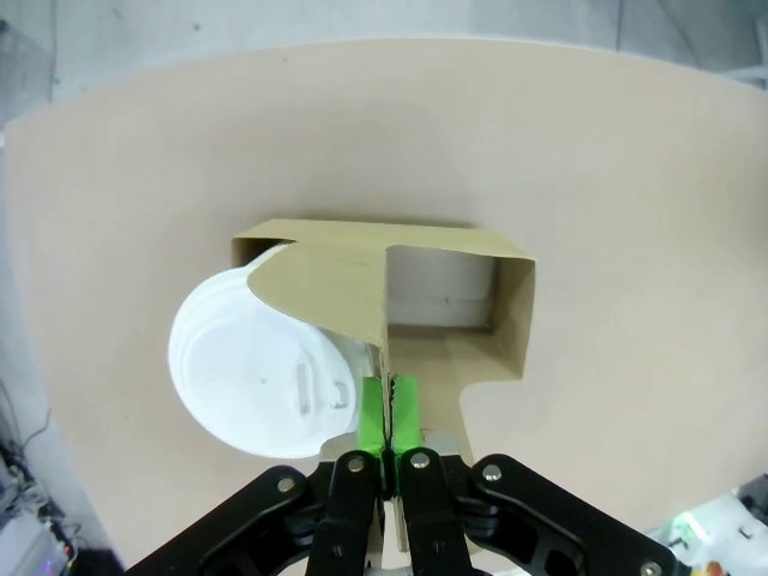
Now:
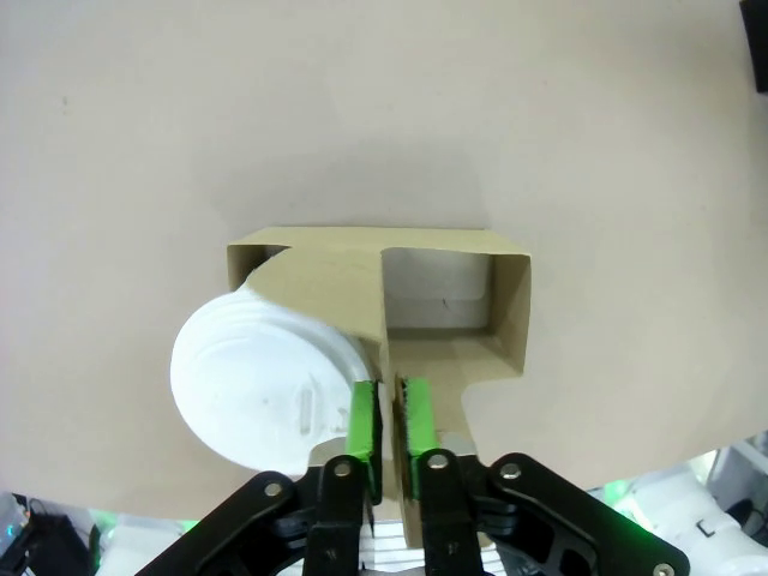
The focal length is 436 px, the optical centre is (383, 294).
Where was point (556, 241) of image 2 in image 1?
[694, 371]
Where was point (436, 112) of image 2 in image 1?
[641, 293]
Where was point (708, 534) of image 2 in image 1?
[748, 536]
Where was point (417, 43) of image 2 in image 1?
[634, 237]
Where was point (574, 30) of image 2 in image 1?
[723, 213]
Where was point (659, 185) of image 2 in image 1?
[753, 319]
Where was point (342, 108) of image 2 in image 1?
[584, 294]
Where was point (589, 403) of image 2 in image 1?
[694, 467]
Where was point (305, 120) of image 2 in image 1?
[558, 305]
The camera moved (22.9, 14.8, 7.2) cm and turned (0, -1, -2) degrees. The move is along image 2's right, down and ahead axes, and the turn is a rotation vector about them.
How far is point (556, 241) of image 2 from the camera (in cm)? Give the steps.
In image 1: (694, 371)
Lens distortion: too large to triangulate
Estimated depth ≈ 33.9 cm
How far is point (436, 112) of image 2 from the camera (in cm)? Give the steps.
In image 1: (641, 293)
Lens distortion: too large to triangulate
Estimated depth ≈ 31.4 cm
